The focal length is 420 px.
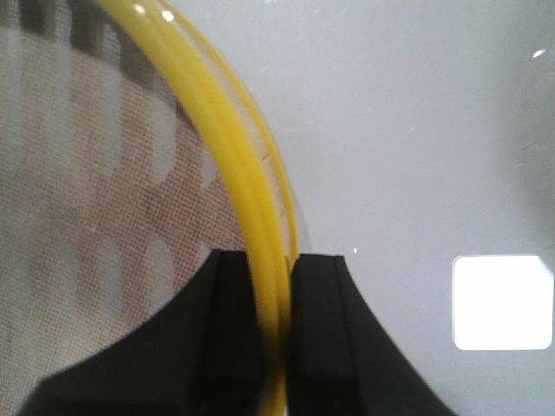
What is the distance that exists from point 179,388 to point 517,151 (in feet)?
0.595

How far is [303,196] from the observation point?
199 millimetres

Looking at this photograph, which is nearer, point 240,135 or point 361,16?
point 240,135

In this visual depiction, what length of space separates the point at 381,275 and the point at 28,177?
155 mm

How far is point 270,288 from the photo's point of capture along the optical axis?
0.091m

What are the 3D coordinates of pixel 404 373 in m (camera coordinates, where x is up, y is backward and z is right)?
(-0.031, -0.073, 0.022)

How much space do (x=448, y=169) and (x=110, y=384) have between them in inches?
6.67

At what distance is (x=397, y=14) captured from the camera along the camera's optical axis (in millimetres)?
188

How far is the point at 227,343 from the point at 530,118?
174 mm

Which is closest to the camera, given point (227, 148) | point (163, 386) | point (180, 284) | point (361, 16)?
point (163, 386)

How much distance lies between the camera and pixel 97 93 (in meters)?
0.154

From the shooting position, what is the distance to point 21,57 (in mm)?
155

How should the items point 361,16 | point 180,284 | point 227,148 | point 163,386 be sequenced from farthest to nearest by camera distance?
point 361,16 → point 180,284 → point 227,148 → point 163,386

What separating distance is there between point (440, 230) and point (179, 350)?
155 millimetres

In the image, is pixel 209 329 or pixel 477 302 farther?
pixel 477 302

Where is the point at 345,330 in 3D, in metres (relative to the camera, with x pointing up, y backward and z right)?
(-0.027, -0.083, 0.013)

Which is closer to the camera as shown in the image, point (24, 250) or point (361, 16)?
point (24, 250)

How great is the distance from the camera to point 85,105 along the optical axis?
15.5 centimetres

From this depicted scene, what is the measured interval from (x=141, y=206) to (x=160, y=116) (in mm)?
34

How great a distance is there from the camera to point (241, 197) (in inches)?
3.54

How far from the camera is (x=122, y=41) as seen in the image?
0.148 meters

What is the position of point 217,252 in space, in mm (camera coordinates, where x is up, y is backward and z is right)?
(-17, -110, -16)

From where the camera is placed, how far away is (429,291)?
19.9 centimetres
